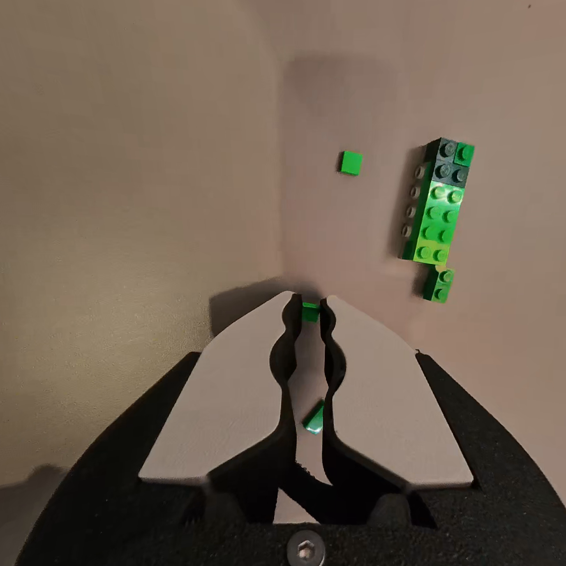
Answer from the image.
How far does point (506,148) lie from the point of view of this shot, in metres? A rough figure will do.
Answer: 0.15
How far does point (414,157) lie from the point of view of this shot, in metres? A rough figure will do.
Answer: 0.15
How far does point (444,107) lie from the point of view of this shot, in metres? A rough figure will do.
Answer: 0.14
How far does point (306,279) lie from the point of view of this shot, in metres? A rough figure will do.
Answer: 0.15
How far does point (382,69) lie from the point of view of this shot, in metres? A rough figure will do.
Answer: 0.14
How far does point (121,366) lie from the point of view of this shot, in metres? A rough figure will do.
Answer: 0.14
